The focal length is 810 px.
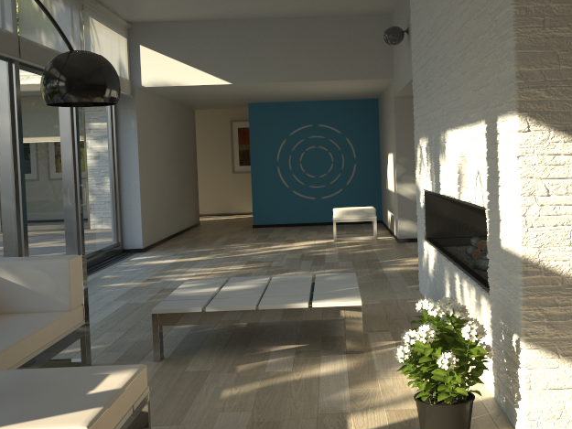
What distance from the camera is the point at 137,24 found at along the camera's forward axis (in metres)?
10.8

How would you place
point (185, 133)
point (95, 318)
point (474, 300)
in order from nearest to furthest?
1. point (474, 300)
2. point (95, 318)
3. point (185, 133)

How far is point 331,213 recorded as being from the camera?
563 inches

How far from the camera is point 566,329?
123 inches

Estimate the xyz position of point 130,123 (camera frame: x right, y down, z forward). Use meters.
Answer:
(-2.06, -1.21, 10.92)

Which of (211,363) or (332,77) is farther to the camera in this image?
(332,77)

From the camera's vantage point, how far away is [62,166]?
28.1 feet

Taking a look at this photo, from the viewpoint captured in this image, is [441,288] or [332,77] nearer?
[441,288]

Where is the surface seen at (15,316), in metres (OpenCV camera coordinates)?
(-1.41, 0.54, 4.39)

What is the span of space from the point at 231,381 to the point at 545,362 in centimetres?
175

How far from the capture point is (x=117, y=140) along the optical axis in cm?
1094

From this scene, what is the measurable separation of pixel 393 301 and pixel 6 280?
120 inches

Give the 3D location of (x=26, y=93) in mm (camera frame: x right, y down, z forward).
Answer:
(-2371, -1113, 7625)

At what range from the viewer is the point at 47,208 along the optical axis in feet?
26.5

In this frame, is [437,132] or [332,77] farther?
[332,77]

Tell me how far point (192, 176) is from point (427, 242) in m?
9.37

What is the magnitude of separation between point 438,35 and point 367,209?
635 centimetres

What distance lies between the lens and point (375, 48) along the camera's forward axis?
10679mm

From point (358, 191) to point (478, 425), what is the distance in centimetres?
1096

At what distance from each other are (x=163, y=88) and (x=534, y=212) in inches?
339

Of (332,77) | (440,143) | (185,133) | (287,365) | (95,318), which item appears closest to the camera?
(287,365)

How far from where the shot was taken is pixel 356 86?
460 inches

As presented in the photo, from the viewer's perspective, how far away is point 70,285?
4.47m
